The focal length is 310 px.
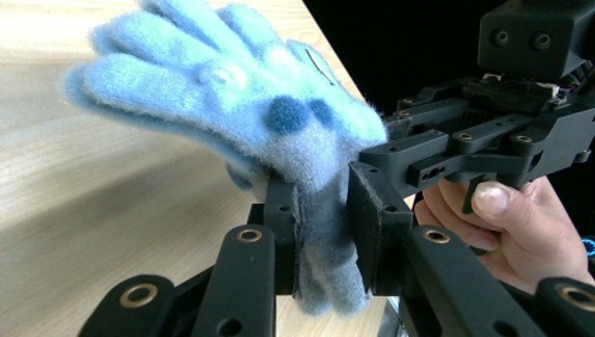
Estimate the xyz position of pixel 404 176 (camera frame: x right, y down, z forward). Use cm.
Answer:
(4.1, 0.3, 11.6)

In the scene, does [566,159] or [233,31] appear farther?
[566,159]

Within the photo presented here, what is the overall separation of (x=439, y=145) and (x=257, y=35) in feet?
0.273

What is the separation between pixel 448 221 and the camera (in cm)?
17.7

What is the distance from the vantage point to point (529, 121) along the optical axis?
137 millimetres

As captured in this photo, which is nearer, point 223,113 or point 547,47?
point 223,113

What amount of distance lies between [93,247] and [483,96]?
0.660ft

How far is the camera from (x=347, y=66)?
1.687ft

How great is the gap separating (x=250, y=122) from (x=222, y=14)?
4.9cm

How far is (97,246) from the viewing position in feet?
0.414

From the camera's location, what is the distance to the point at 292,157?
8.8 cm

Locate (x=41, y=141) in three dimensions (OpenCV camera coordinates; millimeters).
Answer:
(-108, -12, 127)

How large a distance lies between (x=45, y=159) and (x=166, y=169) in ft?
0.170

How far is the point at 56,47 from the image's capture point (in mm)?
148

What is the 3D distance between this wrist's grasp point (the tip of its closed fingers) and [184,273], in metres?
0.085

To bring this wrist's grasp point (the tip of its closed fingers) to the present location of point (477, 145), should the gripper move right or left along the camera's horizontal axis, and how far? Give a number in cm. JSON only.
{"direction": "right", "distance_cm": 6.4}

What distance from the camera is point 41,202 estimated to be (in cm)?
11.8

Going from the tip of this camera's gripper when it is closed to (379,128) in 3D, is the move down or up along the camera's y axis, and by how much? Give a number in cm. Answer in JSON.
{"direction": "up", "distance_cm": 2.3}

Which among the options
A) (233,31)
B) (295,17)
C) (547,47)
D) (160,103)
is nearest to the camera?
(160,103)

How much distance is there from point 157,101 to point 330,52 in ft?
1.248

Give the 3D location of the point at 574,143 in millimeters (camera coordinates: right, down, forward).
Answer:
(123, -11, 135)

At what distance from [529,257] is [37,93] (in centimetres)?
25.1

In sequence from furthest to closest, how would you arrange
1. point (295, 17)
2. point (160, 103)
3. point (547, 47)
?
point (295, 17) → point (547, 47) → point (160, 103)

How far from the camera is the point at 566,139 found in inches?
5.13

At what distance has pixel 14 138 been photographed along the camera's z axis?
12.1 cm

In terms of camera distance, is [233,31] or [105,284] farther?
[105,284]

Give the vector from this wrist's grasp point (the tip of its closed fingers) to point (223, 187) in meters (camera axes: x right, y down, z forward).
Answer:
(-0.055, 0.004, 0.075)
